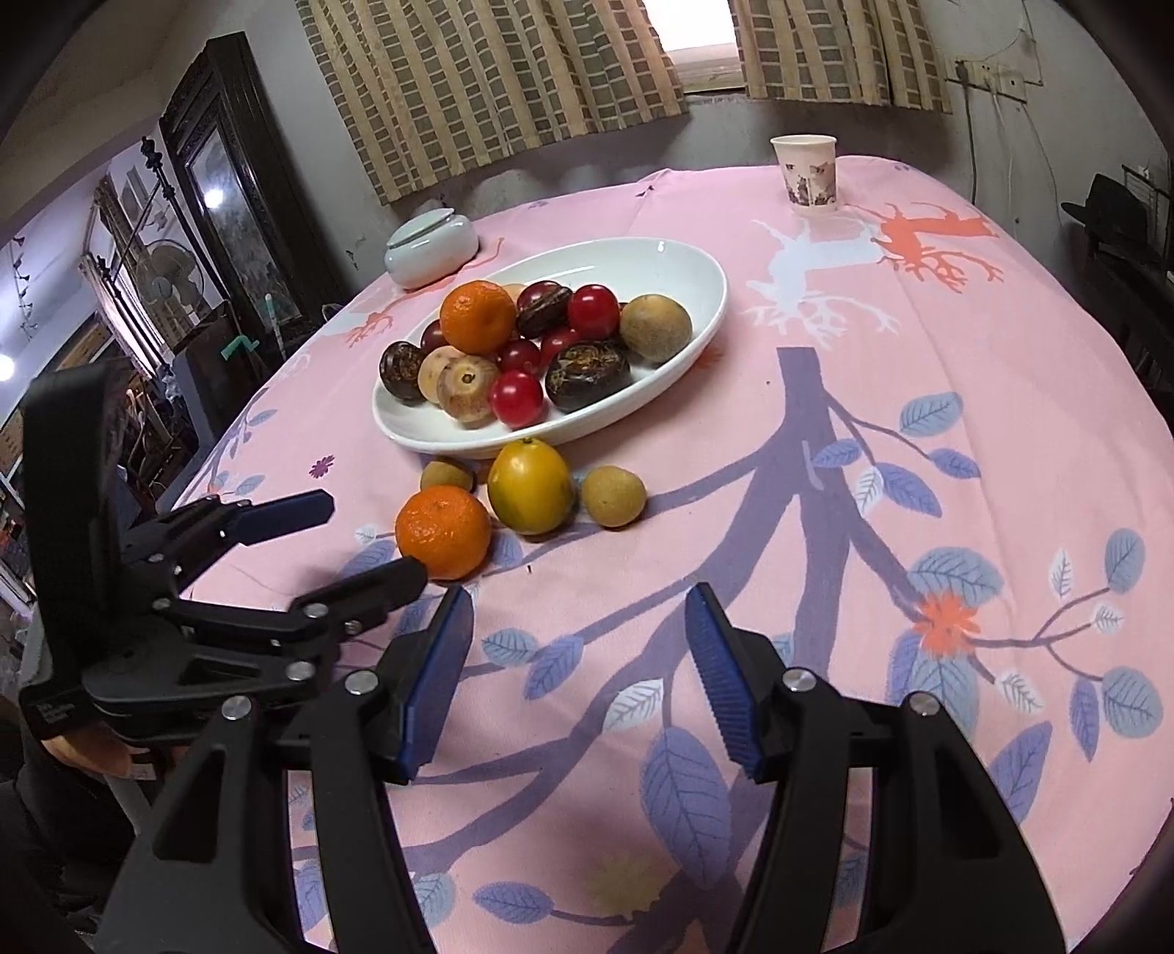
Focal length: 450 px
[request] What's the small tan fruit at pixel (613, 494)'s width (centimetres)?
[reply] Measured across, the small tan fruit at pixel (613, 494) comes to 2.5 cm.
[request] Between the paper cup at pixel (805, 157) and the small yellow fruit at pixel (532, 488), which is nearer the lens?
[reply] Comparing the small yellow fruit at pixel (532, 488) and the paper cup at pixel (805, 157), the smaller distance from the camera belongs to the small yellow fruit.
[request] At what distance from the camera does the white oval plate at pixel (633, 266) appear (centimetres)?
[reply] In camera coordinates, the white oval plate at pixel (633, 266) has a depth of 33.5 cm.
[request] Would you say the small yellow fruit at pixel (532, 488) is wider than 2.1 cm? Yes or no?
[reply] yes
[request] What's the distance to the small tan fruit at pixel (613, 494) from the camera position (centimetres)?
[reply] The small tan fruit at pixel (613, 494) sits 18.5 cm from the camera.
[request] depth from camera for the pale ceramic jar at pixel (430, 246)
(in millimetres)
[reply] From the viewpoint of this photo, the pale ceramic jar at pixel (430, 246) is 522 mm away.
